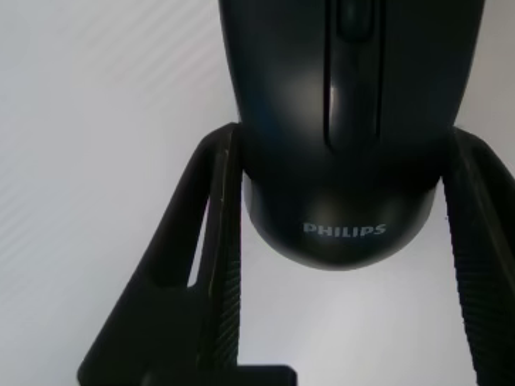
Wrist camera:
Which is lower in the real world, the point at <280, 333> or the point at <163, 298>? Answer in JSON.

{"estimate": "point at <280, 333>"}

